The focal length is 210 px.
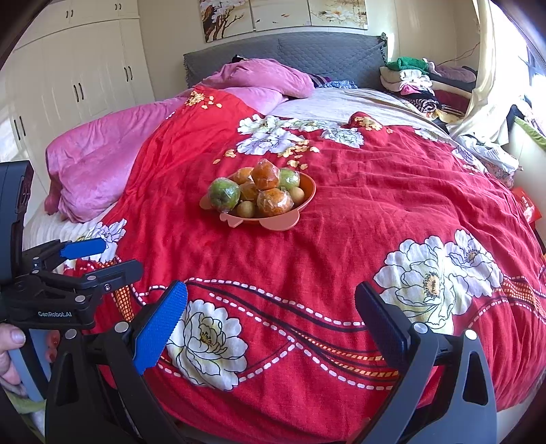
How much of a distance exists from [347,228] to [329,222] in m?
0.023

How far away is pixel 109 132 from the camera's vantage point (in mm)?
401

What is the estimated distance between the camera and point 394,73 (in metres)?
1.177

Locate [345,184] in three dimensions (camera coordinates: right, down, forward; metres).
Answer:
(0.115, -0.062, 0.302)

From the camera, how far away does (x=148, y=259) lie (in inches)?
9.25

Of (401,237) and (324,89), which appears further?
(324,89)

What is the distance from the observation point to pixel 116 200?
0.404 metres

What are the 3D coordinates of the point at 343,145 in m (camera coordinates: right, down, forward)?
(0.154, -0.168, 0.400)

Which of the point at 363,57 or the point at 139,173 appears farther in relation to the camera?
the point at 363,57

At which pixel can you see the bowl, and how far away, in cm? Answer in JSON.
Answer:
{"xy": [307, 191], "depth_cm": 29.1}

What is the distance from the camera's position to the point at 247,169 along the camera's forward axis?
0.320 m

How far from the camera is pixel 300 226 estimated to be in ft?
0.809

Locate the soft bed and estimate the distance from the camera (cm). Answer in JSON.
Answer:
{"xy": [341, 239], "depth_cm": 21.8}

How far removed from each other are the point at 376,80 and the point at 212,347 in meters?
2.234

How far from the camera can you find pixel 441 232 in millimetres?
188

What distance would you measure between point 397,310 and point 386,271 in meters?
0.121

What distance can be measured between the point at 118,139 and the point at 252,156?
0.369 m

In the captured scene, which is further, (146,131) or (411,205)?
(146,131)

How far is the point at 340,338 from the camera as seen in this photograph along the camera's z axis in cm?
15.1
